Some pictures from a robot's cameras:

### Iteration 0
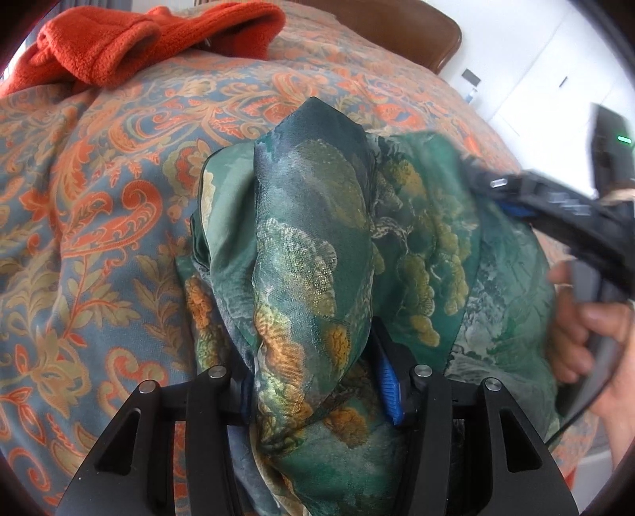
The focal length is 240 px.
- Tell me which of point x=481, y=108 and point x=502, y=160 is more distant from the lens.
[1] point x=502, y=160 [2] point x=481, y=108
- 2
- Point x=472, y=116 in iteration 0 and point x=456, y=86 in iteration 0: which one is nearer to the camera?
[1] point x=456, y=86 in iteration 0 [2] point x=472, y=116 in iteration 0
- 2

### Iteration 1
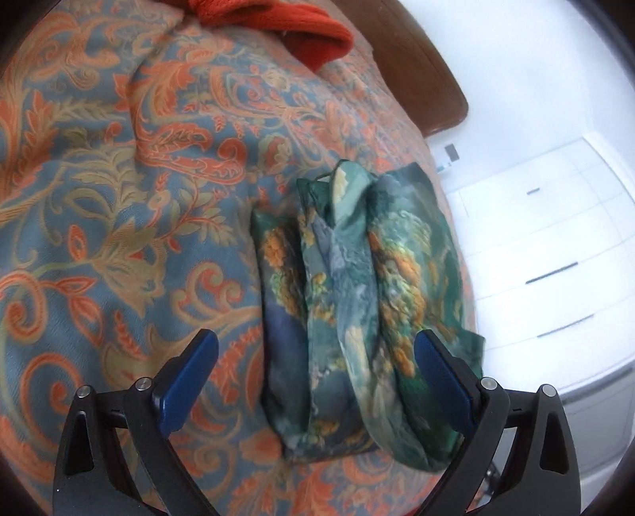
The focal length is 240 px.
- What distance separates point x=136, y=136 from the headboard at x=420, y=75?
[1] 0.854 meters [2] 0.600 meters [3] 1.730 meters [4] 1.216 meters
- 3
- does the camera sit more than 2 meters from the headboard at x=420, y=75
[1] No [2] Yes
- 1
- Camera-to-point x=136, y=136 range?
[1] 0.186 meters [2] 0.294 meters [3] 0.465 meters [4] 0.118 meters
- 4
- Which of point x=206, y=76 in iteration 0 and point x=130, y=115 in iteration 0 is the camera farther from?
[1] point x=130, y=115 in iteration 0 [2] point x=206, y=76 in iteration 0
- 2
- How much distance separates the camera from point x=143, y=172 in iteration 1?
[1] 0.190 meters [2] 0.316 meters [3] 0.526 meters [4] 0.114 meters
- 4
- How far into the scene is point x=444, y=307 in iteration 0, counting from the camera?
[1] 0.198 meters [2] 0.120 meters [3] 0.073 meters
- 2
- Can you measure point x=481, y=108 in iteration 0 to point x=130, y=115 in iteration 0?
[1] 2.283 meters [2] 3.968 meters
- 1
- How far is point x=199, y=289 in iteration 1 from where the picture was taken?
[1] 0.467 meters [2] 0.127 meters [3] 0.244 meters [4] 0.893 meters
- 2
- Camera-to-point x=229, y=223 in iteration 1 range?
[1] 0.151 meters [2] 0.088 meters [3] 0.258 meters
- 1
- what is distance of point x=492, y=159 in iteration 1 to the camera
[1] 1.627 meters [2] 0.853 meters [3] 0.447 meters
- 1
